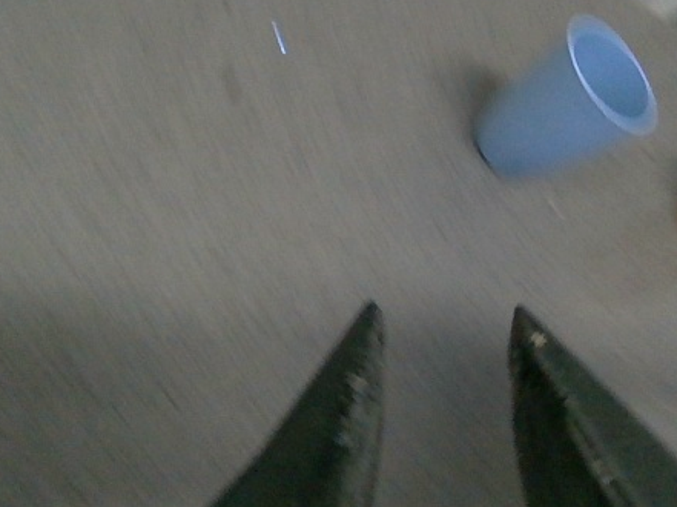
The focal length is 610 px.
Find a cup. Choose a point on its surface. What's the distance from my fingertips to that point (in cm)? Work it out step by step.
Where the fingertips would meet: at (443, 321), depth ≈ 10.2 cm
Cup: at (585, 100), depth ≈ 36.4 cm
Ahead = object depth - fingertip depth = 36.4 - 10.2 = 26.2 cm
Right of the fingertips ≈ 11.2 cm
Down from the fingertips ≈ -8.4 cm
Distance = √(ahead² + right² + down²) = √(26.2² + 11.2² + (-8.4)²) = 29.7 cm
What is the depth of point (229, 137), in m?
0.323
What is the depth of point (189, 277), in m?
0.284
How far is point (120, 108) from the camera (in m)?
0.291
